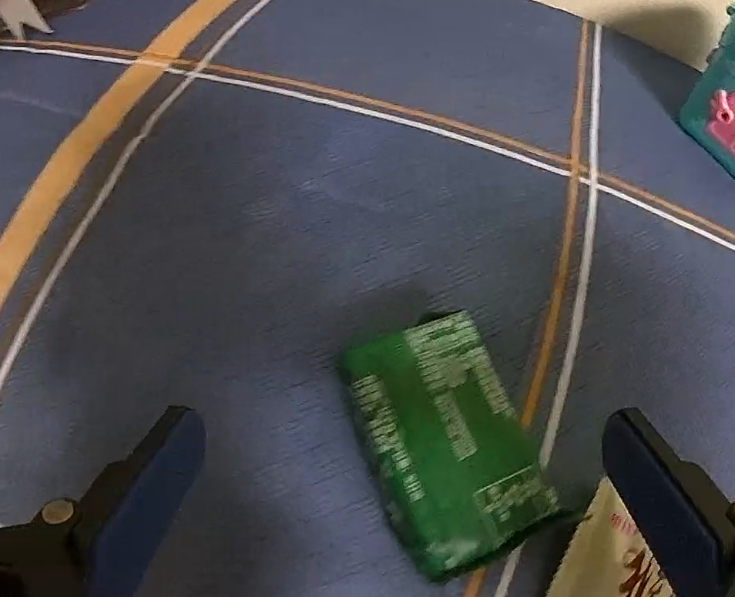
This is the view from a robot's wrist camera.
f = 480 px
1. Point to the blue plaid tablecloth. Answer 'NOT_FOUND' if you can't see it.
(218, 225)
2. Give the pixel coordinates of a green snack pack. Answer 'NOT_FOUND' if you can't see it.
(449, 441)
